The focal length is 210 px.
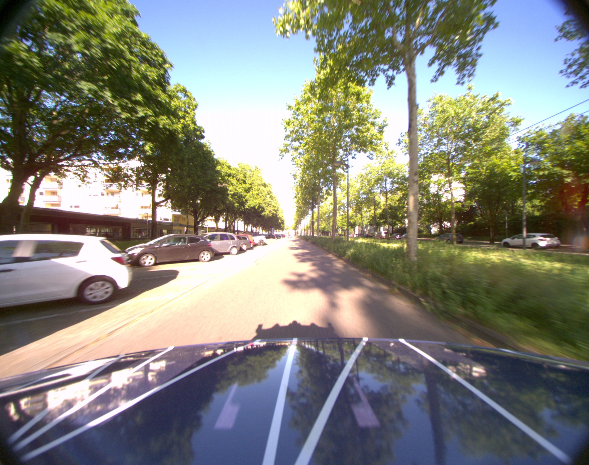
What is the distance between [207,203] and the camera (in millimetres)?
20372

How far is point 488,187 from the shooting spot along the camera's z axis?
24909 mm

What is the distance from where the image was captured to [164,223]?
38.4 metres

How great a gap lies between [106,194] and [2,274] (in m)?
58.8

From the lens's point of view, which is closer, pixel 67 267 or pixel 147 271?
pixel 67 267

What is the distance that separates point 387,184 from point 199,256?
2833cm

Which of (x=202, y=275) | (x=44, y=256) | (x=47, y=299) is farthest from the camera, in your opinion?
(x=202, y=275)

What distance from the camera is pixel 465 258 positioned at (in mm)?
7124

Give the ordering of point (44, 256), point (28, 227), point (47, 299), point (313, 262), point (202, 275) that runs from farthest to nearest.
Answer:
point (28, 227)
point (313, 262)
point (202, 275)
point (44, 256)
point (47, 299)

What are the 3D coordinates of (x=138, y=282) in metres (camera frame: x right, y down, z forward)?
(-5.28, 1.61, 6.94)

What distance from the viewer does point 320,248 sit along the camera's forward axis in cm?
2035

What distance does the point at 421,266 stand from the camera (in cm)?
557

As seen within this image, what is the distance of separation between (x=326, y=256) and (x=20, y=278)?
1271 centimetres

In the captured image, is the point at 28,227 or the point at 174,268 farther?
the point at 28,227

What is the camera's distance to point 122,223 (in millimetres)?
31050

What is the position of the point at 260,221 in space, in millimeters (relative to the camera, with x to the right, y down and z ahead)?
(-7544, -2910, 44471)

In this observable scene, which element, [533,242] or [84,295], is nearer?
[84,295]

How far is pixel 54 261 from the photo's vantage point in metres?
4.99

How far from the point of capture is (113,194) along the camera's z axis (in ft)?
162

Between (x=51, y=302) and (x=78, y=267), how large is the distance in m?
0.75

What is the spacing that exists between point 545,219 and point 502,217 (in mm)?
6046

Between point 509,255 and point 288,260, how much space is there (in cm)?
1282

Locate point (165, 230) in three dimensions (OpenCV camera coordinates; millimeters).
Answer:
(-26563, -854, 42133)
